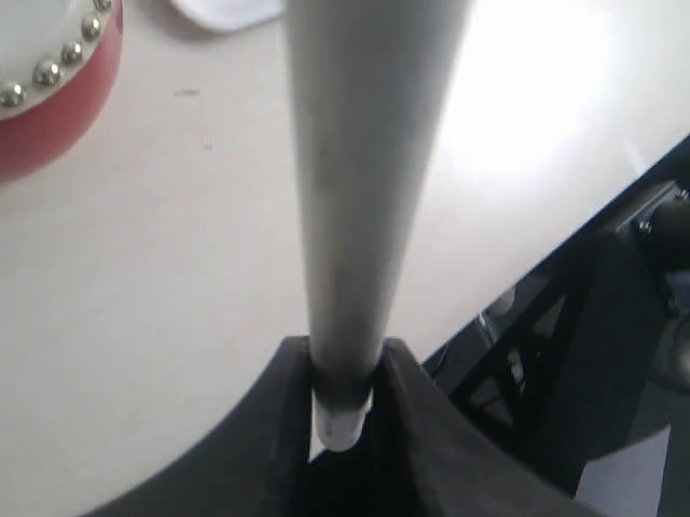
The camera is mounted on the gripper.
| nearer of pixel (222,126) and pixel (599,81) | pixel (222,126) |
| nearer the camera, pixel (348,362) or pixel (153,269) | pixel (348,362) |
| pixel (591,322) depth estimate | 44.2 cm |
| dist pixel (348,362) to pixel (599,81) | 49.2 cm |
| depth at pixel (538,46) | 46.0 cm |
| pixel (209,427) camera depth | 28.1 cm |
